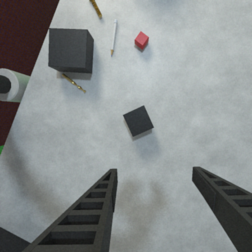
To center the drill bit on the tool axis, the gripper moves 7 inches left and 3 inches up.
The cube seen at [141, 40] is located 14 inches from the end effector's fingertips.
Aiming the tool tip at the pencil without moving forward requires 2 inches left and 8 inches up.
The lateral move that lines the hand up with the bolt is 4 inches left.
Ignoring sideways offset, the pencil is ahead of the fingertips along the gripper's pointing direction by 13 inches.
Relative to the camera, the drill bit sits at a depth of 17 inches.
